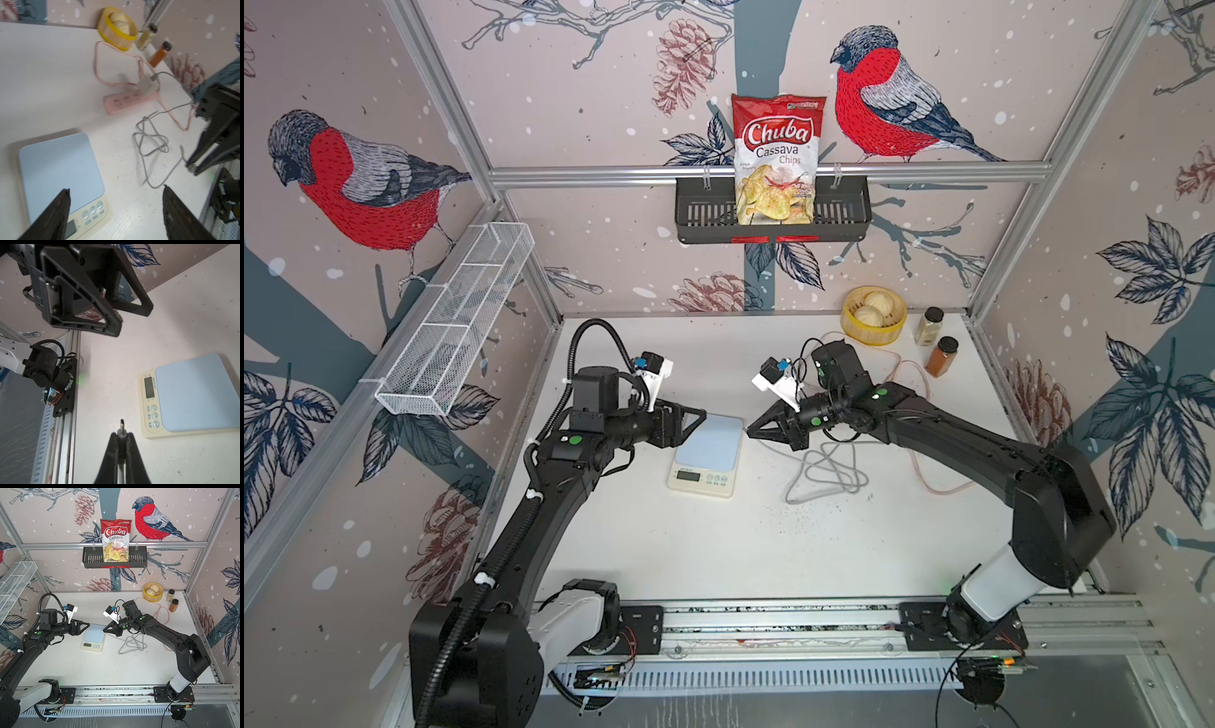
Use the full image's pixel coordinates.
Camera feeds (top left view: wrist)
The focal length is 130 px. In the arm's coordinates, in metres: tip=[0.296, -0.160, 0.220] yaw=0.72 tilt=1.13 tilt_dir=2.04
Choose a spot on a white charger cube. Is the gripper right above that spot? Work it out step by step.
White charger cube: pixel (146, 86)
Where the gripper would land: (62, 206)
Gap right in the picture ~ 0.187 m
Gap up in the picture ~ 0.311 m
Picture right, in the arm's axes = (cos(yaw), sin(yaw)) = (cos(0.72), sin(0.72)) = (0.752, 0.659)
Picture up, in the arm's axes = (-sin(yaw), cos(yaw)) = (-0.659, 0.752)
Move = gap right * picture right + gap up * picture up = 0.187 * (0.752, 0.659) + 0.311 * (-0.659, 0.752) = (-0.064, 0.357) m
New position = tip + move = (0.296, -0.160) + (-0.064, 0.357) = (0.232, 0.197) m
Length of the move = sqrt((-0.064)**2 + 0.357**2) = 0.363 m
Lined up (within 0.02 m)? 0.363 >= 0.02, so no
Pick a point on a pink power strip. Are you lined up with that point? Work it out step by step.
Pink power strip: pixel (128, 101)
Where the gripper would land: (62, 206)
Gap right in the picture ~ 0.139 m
Gap up in the picture ~ 0.259 m
Picture right, in the arm's axes = (cos(yaw), sin(yaw)) = (cos(0.72), sin(0.72)) = (0.752, 0.659)
Picture up, in the arm's axes = (-sin(yaw), cos(yaw)) = (-0.659, 0.752)
Move = gap right * picture right + gap up * picture up = 0.139 * (0.752, 0.659) + 0.259 * (-0.659, 0.752) = (-0.066, 0.286) m
New position = tip + move = (0.296, -0.160) + (-0.066, 0.286) = (0.230, 0.126) m
Length of the move = sqrt((-0.066)**2 + 0.286**2) = 0.294 m
Lined up (within 0.02 m)? 0.294 >= 0.02, so no
